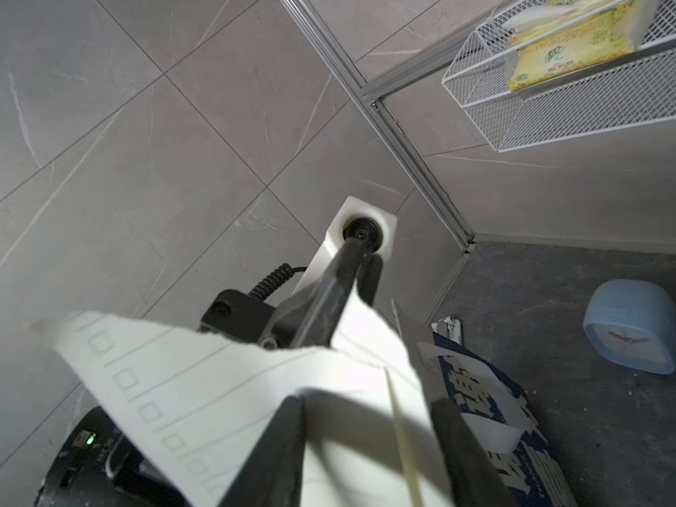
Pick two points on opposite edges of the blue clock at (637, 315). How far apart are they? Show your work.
Real size ~ 10.8 cm
Edge pixels: (623, 366), (647, 281)
Size in the image = sqrt((647 - 623)**2 + (366 - 281)**2) = 88 px
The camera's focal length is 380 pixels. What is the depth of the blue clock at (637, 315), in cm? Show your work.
Depth = focal length * real size / size in the image = 380 * 10.8 / 88 = 46.6 cm
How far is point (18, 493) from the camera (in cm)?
54.5
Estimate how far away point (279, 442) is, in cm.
7.5
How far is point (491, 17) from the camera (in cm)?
49.2
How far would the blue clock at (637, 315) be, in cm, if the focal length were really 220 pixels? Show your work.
Depth = focal length * real size / size in the image = 220 * 10.8 / 88 = 27.0 cm
